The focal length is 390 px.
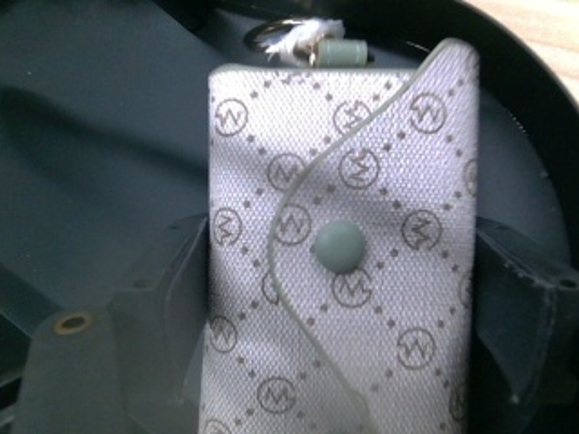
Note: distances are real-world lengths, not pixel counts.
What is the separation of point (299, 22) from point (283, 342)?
91mm

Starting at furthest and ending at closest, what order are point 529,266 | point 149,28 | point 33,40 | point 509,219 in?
point 33,40
point 149,28
point 509,219
point 529,266

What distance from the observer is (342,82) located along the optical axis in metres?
0.07

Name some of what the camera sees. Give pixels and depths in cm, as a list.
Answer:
- grey patterned pouch [341, 163]: 7.0 cm
- black oval tray [51, 136]: 16.6 cm

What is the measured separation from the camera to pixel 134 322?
6.3 centimetres

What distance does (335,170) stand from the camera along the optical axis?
0.230 feet

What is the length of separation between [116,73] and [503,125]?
0.14 m

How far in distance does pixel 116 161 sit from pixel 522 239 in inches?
5.40

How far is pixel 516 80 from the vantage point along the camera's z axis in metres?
0.09

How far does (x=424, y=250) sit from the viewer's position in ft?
0.23

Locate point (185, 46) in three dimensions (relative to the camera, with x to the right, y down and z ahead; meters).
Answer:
(-0.038, -0.063, 0.144)

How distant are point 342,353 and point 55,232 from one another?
13.8 cm

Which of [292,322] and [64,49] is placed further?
[64,49]

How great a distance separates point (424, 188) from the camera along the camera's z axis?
0.227 feet

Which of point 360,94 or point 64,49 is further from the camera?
point 64,49

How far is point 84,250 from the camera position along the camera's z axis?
0.15m

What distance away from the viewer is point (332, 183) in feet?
0.23

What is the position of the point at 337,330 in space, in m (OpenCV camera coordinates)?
(0.009, 0.021, 0.071)
